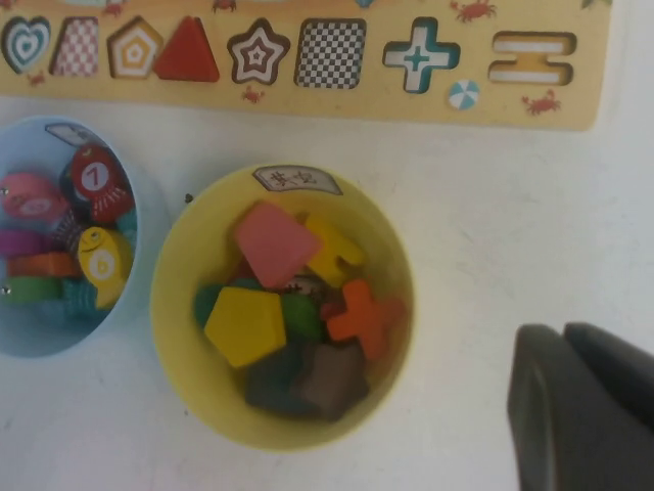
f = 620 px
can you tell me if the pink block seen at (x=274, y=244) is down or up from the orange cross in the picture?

Up.

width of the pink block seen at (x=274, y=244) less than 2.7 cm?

Nope.

